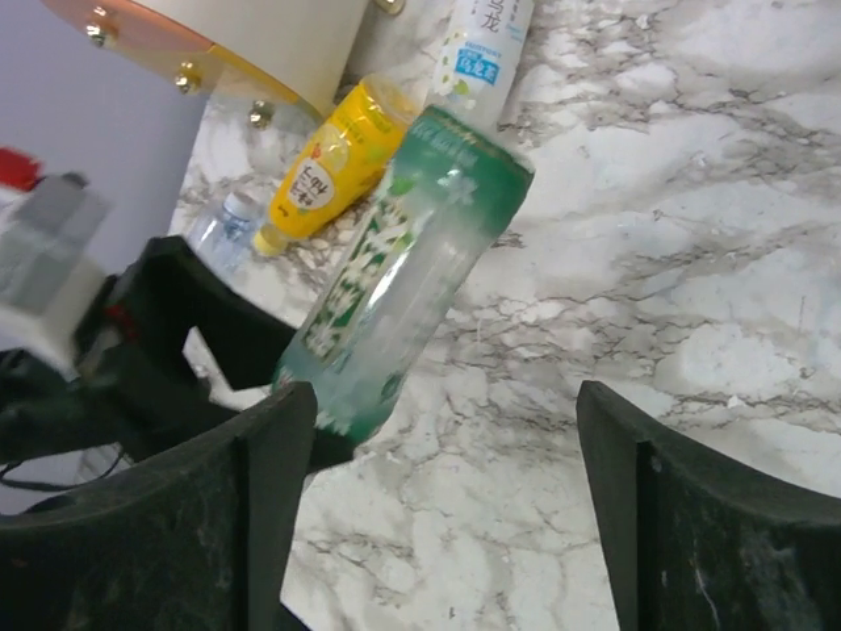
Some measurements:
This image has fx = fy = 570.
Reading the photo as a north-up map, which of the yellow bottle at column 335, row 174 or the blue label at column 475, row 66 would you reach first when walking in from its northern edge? the blue label
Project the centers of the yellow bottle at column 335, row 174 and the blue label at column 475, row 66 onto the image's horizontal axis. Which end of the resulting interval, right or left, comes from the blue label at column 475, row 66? right
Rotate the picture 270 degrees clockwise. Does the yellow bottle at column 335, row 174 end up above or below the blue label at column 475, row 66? below
